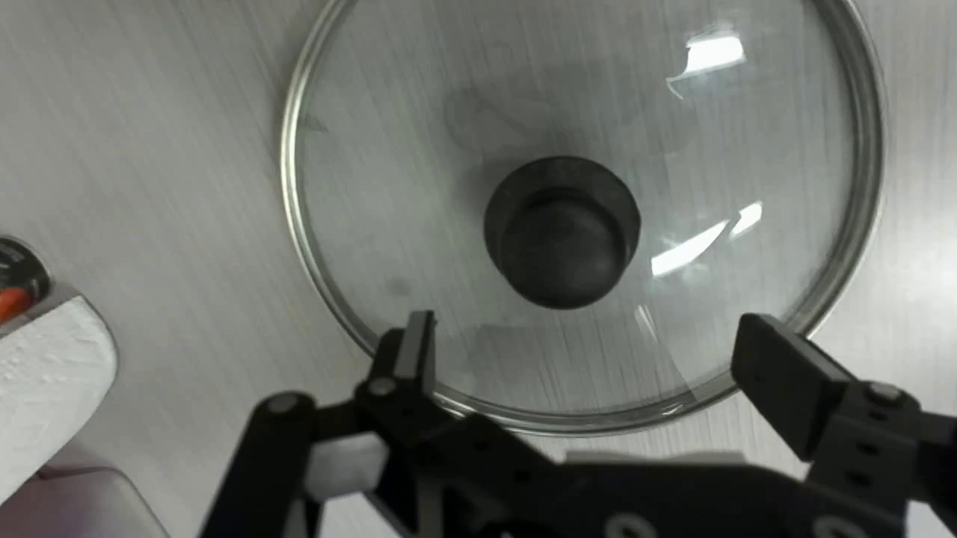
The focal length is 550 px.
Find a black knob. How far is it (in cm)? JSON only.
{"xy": [563, 219], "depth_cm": 19.7}
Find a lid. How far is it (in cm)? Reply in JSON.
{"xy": [583, 169], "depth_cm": 20.7}
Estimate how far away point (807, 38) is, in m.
0.20
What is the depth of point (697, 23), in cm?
20.6
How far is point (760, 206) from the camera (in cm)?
23.1
